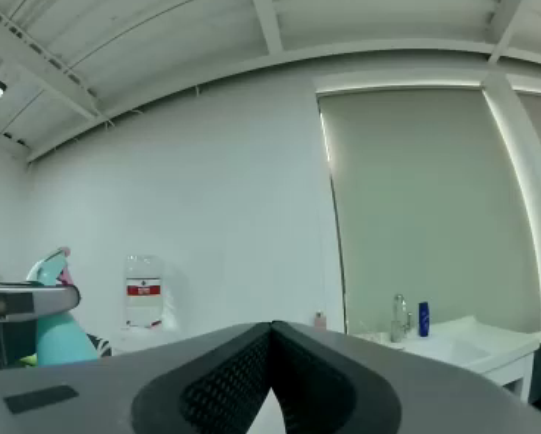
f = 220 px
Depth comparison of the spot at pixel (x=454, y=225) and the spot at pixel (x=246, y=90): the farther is the spot at pixel (x=246, y=90).
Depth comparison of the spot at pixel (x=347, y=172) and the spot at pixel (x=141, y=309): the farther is the spot at pixel (x=347, y=172).
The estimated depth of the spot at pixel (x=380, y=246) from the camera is 131 centimetres.
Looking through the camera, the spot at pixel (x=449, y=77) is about 136 centimetres away.
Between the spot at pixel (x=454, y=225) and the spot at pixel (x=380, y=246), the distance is 56 centimetres.
